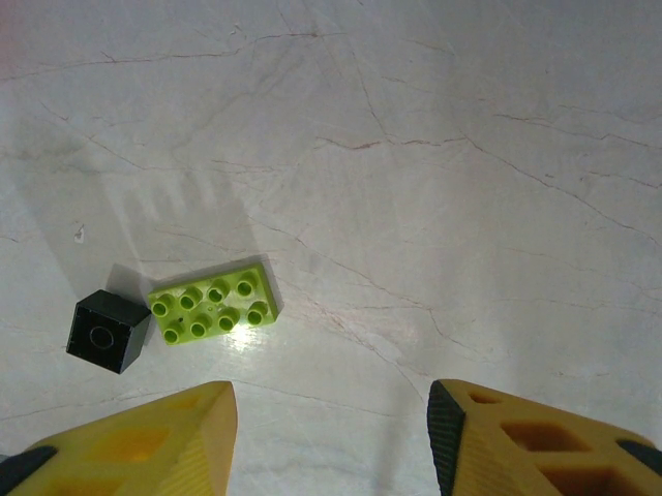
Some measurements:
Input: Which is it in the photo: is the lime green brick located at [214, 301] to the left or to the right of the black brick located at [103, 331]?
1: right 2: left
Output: 1
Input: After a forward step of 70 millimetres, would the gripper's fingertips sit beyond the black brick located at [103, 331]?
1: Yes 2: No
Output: 2
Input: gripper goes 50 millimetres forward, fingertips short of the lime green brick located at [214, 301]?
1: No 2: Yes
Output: 2
